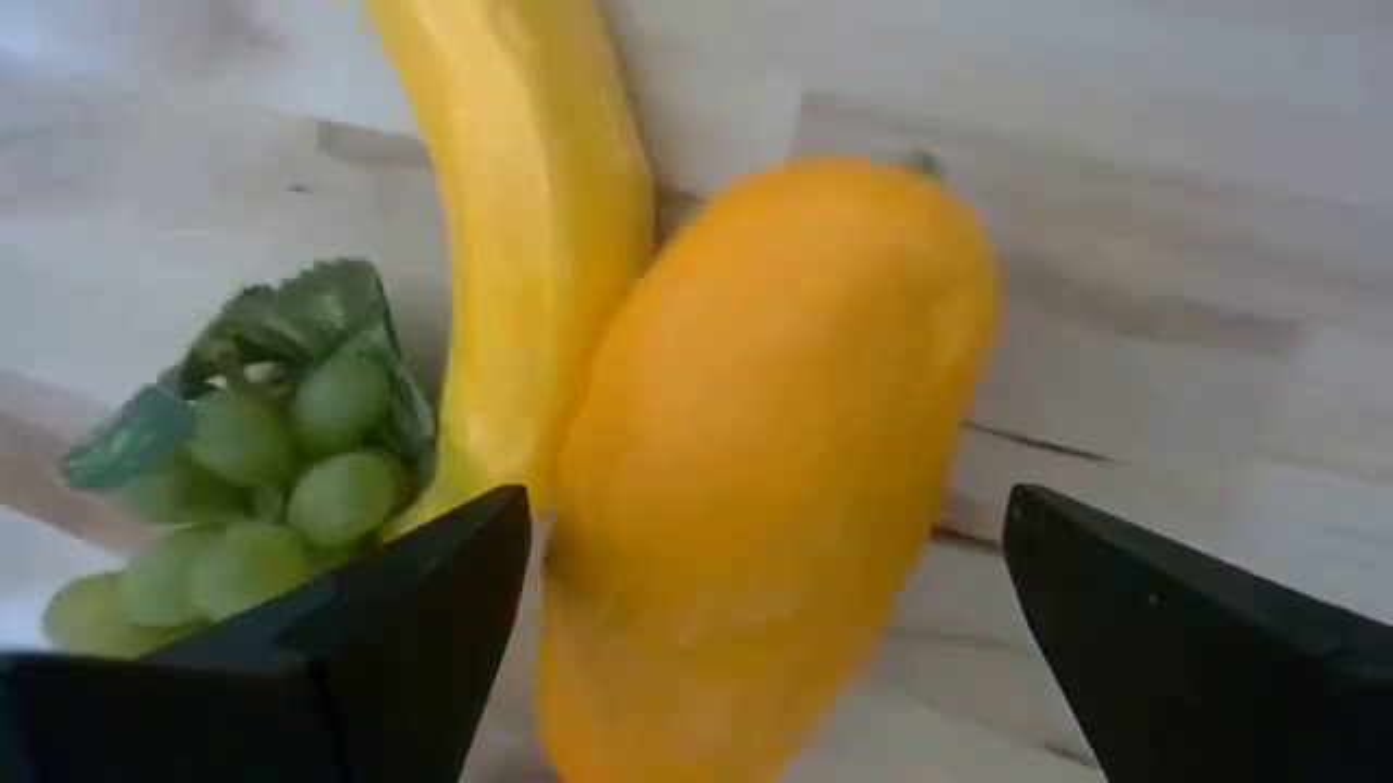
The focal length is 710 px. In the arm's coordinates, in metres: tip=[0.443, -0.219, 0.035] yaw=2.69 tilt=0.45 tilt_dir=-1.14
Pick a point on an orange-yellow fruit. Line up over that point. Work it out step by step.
Orange-yellow fruit: at (760, 436)
Going straight down, the gripper lands at: (768, 515)
Error right in the image: about 0.002 m
Error up in the image: about 0.014 m
Image right, in the arm's axes = (cos(yaw), sin(yaw)) = (cos(2.69), sin(2.69)) = (-0.900, 0.436)
Image up, in the arm's axes = (-sin(yaw), cos(yaw)) = (-0.436, -0.900)
Move = error right * image right + error up * image up = 0.002 * (-0.900, 0.436) + 0.014 * (-0.436, -0.900) = (-0.008, -0.012) m
New position = tip + move = (0.443, -0.219) + (-0.008, -0.012) = (0.435, -0.231) m
Length of the move = sqrt((-0.008)^2 + (-0.012)^2) = 0.014 m
Lined up already (within 0.02 m)? 0.014 < 0.02, so yes
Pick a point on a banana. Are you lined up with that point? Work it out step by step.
Banana: at (523, 240)
Going straight down, the gripper lands at: (768, 515)
Error right in the image: about -0.047 m
Error up in the image: about 0.044 m
Image right, in the arm's axes = (cos(yaw), sin(yaw)) = (cos(2.69), sin(2.69)) = (-0.900, 0.436)
Image up, in the arm's axes = (-sin(yaw), cos(yaw)) = (-0.436, -0.900)
Move = error right * image right + error up * image up = -0.047 * (-0.900, 0.436) + 0.044 * (-0.436, -0.900) = (0.023, -0.060) m
New position = tip + move = (0.443, -0.219) + (0.023, -0.060) = (0.466, -0.279) m
Length of the move = sqrt(0.023^2 + (-0.060)^2) = 0.064 m
Lined up (within 0.02 m)? 0.064 >= 0.02, so no
